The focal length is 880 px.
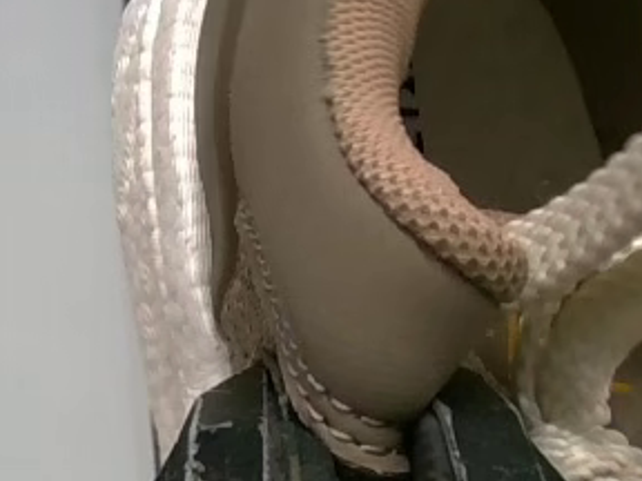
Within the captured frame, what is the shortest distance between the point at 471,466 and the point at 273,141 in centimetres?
3.2

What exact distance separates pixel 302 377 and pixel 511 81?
0.067 m

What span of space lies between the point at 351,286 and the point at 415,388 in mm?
10

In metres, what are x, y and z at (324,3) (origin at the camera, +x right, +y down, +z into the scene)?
(0.000, -0.021, 0.080)

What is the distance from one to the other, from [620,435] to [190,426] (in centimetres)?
4.3

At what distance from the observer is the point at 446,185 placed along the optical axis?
70 millimetres

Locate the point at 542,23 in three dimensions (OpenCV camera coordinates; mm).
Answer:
(29, -29, 123)

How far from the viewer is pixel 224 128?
0.090 meters

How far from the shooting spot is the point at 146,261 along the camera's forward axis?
0.117 m

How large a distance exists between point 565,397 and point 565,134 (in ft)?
0.173

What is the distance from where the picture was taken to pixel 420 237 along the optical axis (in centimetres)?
6.8

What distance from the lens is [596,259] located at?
2.92 inches

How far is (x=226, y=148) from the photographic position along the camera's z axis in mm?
90

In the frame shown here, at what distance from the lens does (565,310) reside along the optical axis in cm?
8.1

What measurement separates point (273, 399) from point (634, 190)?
0.034 meters

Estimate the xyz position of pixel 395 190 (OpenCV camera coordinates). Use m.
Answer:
(0.006, -0.004, 0.069)

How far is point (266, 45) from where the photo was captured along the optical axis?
0.265 feet

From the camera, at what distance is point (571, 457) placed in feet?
0.273
